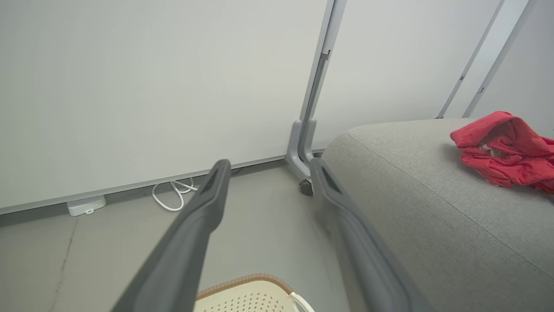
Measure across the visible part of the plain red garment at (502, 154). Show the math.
True span: about 13.4 cm
Edge pixels: (499, 185), (508, 113)
Apparent span = sqrt((508 - 499)^2 + (185 - 113)^2) = 73 px
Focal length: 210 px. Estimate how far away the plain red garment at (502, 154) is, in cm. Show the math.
Distance = focal length * true span / apparent span = 210 * 13.4 / 73 = 38.5 cm
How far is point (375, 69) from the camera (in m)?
0.890
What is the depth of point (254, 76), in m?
0.652
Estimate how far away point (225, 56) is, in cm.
57.9
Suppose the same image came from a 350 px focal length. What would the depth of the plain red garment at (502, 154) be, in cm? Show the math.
Distance = focal length * true span / apparent span = 350 * 13.4 / 73 = 64.2 cm
